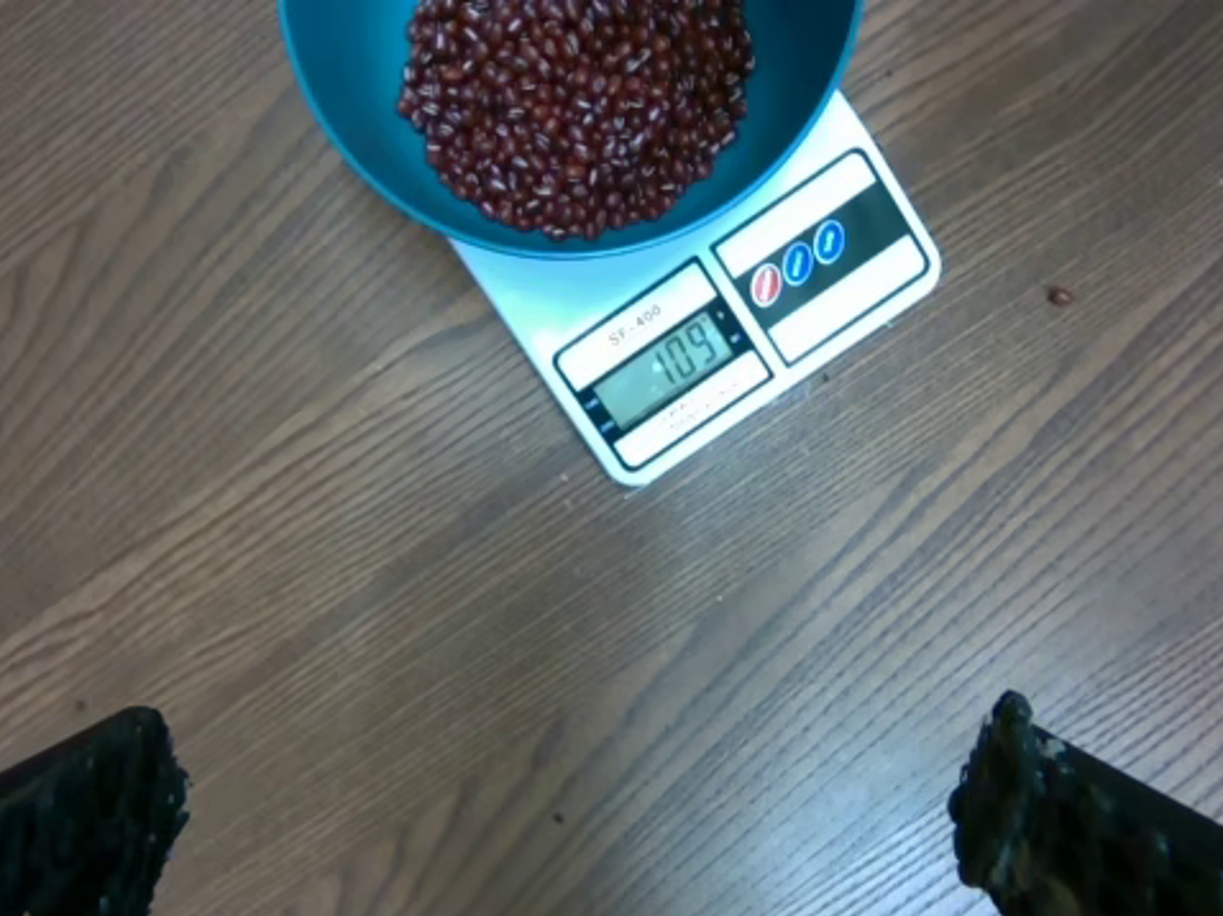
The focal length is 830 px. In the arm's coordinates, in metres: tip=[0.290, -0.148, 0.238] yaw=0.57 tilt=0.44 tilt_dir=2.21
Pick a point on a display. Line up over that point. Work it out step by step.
Display: at (689, 354)
Going straight down, the gripper lands at: (600, 537)
Error right in the image ≈ 0.034 m
Error up in the image ≈ 0.073 m
Image right, in the arm's axes = (cos(yaw), sin(yaw)) = (cos(0.57), sin(0.57)) = (0.842, 0.540)
Image up, in the arm's axes = (-sin(yaw), cos(yaw)) = (-0.540, 0.842)
Move = error right × image right + error up × image up = 0.034 × (0.842, 0.540) + 0.073 × (-0.540, 0.842) = (-0.011, 0.080) m
Target = tip + move = (0.290, -0.148) + (-0.011, 0.080) = (0.279, -0.068) m
Distance to move = √((-0.011)² + 0.080²) = 0.081 m
Lined up already (within 0.02 m)? 0.081 ≥ 0.02, so no
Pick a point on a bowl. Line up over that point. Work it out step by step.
Bowl: at (336, 49)
Going straight down, the gripper lands at: (600, 537)
Error right in the image ≈ -0.084 m
Error up in the image ≈ 0.160 m
Image right, in the arm's axes = (cos(yaw), sin(yaw)) = (cos(0.57), sin(0.57)) = (0.842, 0.540)
Image up, in the arm's axes = (-sin(yaw), cos(yaw)) = (-0.540, 0.842)
Move = error right × image right + error up × image up = -0.084 × (0.842, 0.540) + 0.160 × (-0.540, 0.842) = (-0.157, 0.089) m
Target = tip + move = (0.290, -0.148) + (-0.157, 0.089) = (0.133, -0.059) m
Distance to move = √((-0.157)² + 0.089²) = 0.180 m
Lined up already (within 0.02 m)? 0.180 ≥ 0.02, so no
